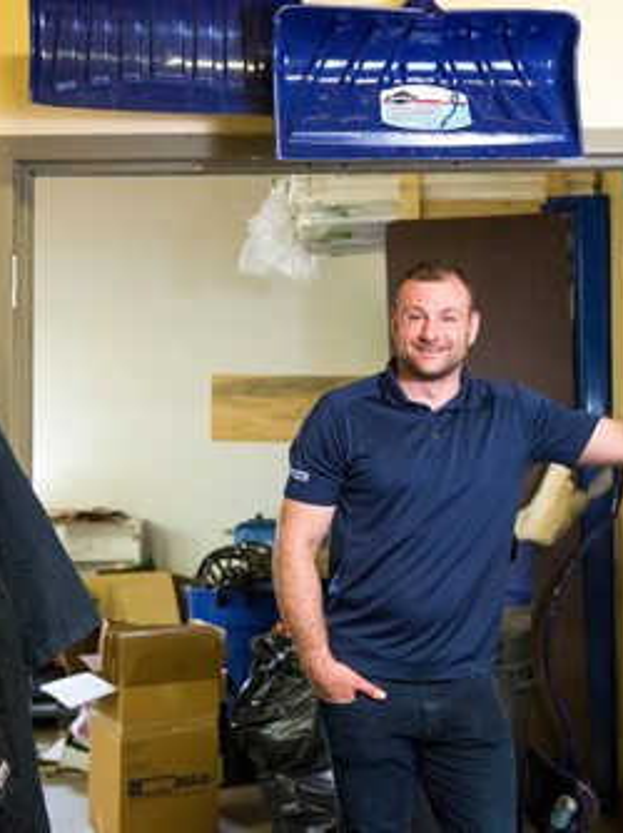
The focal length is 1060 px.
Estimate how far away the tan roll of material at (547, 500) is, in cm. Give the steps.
Opposite edges: (571, 469), (525, 542)
Actual span ≈ 27.6 cm
Span in pixels = √((571 - 525)² + (542 - 469)²) = 86 px
Distance = focal length × actual span / span in pixels = 1060 × 27.6 / 86 = 340.2 cm
